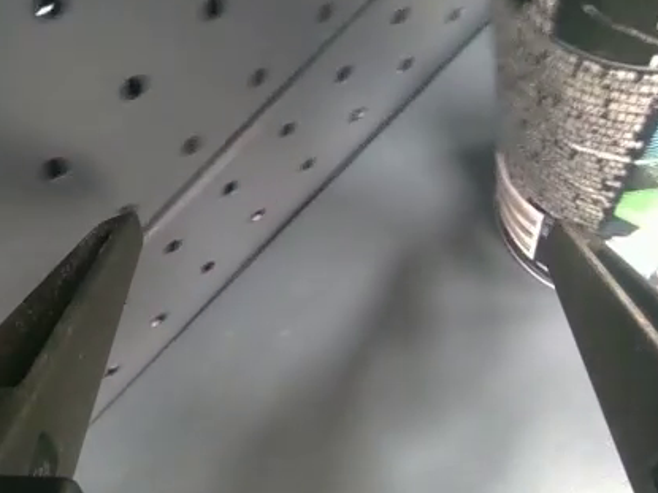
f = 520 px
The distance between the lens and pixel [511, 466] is 156 mm.
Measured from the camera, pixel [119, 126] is 116 mm away.
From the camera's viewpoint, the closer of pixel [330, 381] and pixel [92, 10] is pixel [92, 10].
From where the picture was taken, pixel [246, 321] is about 188 mm away.
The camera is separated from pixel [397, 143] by 197 mm.
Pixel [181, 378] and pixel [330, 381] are 56 mm apart.
